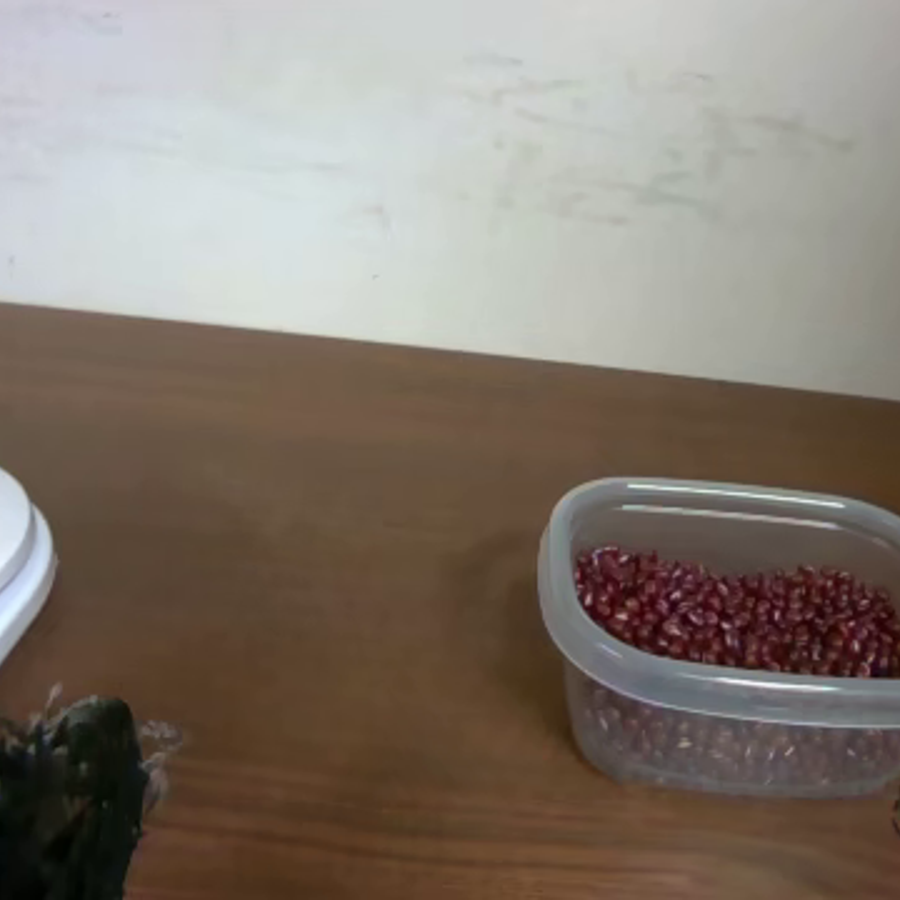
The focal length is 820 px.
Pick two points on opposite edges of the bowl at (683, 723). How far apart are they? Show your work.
Real size ~ 12.1 cm
Edges: (760, 793), (782, 491)
Size in the image = sqrt((782 - 760)**2 + (793 - 491)**2) = 303 px
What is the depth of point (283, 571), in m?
0.377
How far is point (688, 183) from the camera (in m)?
0.565
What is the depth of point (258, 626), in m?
0.344
